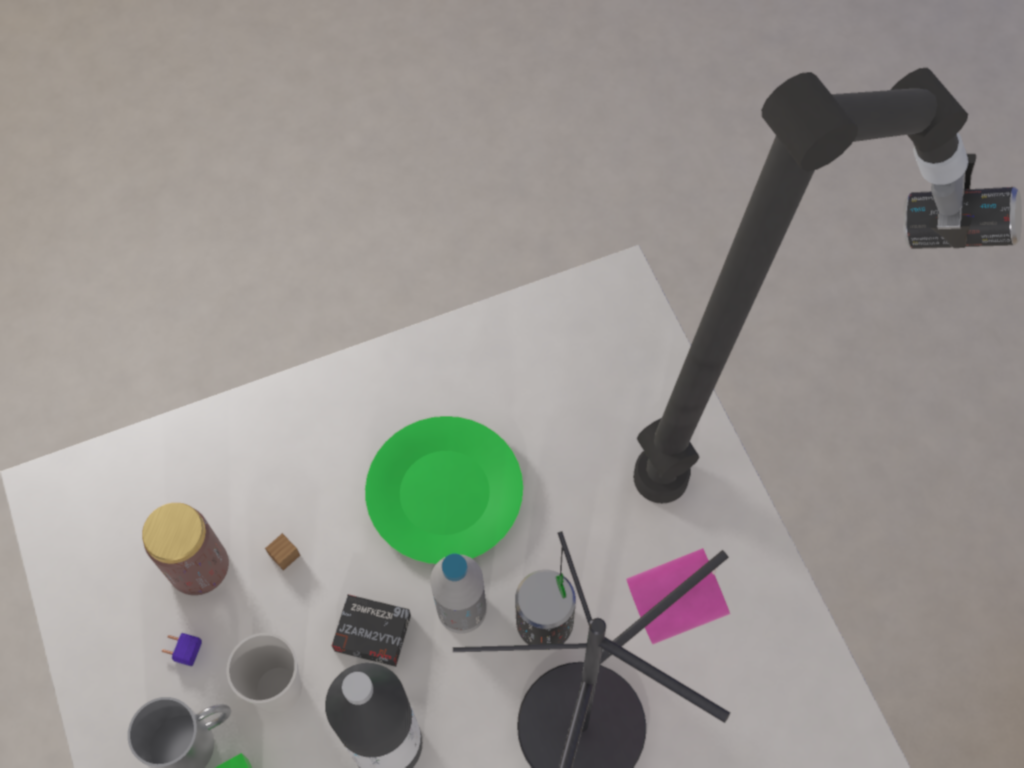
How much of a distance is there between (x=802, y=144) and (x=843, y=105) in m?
0.067

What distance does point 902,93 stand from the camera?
1245 mm

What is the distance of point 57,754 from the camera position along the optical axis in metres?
2.424

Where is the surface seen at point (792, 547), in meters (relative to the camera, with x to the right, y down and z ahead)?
(0.369, 0.215, 1.732)

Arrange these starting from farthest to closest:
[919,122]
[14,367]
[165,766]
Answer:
1. [14,367]
2. [165,766]
3. [919,122]

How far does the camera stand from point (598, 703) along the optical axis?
1634 mm

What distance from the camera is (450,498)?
1.765m

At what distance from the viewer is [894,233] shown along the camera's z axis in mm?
2883

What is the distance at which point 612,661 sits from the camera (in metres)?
1.670

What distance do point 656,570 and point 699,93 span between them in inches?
73.19

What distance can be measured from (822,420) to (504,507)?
45.10 inches

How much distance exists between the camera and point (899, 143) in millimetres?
2987

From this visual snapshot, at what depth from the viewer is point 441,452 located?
1.794 meters

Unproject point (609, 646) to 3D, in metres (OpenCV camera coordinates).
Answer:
(0.092, 0.247, 1.240)

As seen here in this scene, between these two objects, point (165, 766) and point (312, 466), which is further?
point (312, 466)

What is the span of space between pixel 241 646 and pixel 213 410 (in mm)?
388

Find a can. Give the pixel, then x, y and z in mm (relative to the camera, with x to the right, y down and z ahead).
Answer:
(544, 609), at (39, 272, 1588)

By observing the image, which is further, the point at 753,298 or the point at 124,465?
the point at 124,465

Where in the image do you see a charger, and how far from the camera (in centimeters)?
[185, 649], 166.4 centimeters
